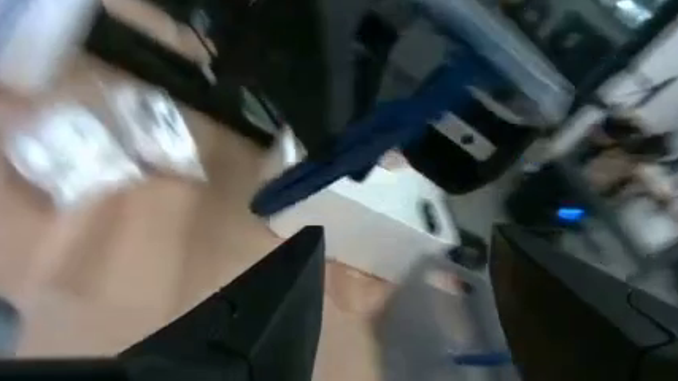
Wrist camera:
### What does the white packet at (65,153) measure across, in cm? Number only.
7

